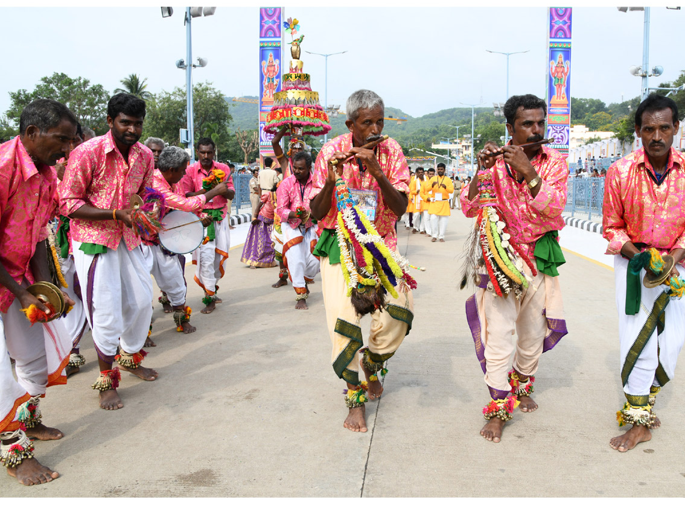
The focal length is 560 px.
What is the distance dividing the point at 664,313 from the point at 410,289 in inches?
62.6

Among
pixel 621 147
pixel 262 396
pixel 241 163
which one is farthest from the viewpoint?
pixel 241 163

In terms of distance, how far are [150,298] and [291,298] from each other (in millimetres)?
3474

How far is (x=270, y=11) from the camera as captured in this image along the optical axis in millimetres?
19534

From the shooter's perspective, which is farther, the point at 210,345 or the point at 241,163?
the point at 241,163

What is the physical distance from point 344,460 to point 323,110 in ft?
26.5

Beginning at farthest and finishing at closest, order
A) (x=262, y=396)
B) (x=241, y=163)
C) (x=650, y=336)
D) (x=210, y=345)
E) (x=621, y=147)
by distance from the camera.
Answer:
(x=241, y=163) → (x=621, y=147) → (x=210, y=345) → (x=262, y=396) → (x=650, y=336)

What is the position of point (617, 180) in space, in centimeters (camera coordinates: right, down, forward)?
(174, -49, 352)

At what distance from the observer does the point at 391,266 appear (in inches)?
141

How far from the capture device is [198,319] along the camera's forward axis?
6715 millimetres

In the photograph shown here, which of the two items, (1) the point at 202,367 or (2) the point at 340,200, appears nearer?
(2) the point at 340,200

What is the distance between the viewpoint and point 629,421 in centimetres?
347

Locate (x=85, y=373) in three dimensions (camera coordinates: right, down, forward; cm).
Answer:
(-225, 102, 492)

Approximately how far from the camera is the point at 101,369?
13.9 feet

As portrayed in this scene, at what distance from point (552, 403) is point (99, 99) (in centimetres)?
6444

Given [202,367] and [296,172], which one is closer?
[202,367]

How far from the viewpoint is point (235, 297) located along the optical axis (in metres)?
7.99

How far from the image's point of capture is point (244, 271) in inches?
404

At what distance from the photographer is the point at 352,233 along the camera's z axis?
11.7 ft

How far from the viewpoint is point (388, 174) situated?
383 centimetres

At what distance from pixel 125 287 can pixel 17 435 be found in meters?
1.48

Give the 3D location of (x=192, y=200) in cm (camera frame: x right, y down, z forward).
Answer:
(-144, -54, 538)

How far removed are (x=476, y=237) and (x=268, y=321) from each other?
3.48m
